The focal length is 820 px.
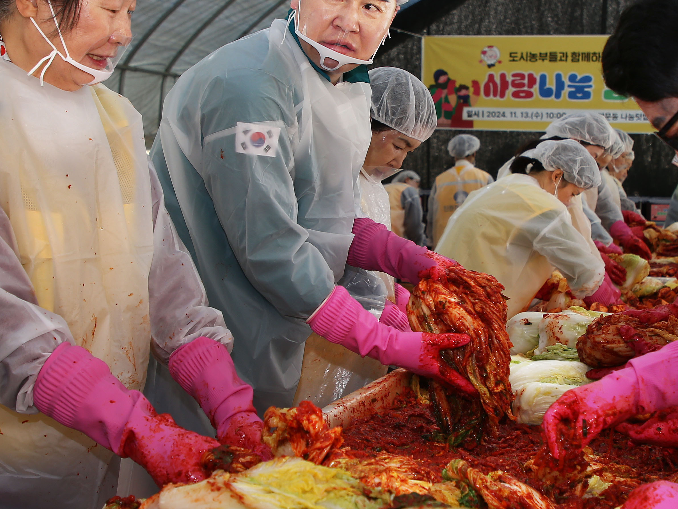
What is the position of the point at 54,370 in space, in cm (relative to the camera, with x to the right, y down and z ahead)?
(-72, 30, 223)

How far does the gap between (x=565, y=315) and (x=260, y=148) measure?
2.25 meters

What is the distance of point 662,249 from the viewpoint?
972 centimetres

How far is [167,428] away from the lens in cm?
224

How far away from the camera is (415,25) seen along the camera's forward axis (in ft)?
62.1

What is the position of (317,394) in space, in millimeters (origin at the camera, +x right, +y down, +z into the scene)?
(-95, 668, 3986)

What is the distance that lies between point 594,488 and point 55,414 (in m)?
1.50

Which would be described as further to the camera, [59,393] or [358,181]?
[358,181]

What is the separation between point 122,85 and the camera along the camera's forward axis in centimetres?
1554

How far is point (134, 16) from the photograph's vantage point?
14724 mm

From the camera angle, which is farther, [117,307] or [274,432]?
[117,307]

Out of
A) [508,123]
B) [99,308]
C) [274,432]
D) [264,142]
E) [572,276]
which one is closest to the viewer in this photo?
[274,432]

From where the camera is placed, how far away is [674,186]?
1731 cm

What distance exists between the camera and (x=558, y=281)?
6110mm

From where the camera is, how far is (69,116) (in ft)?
8.46

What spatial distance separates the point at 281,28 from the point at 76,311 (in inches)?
62.1

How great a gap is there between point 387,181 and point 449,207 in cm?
296

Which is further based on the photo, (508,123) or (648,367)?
(508,123)

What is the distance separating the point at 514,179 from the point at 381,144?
1.19m

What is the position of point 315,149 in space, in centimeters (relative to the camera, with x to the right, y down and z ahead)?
(-9, -45, 357)

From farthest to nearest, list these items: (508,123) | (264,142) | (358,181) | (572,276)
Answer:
(508,123)
(572,276)
(358,181)
(264,142)

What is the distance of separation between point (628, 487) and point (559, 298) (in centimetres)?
384

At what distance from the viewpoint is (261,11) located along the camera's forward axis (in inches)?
674
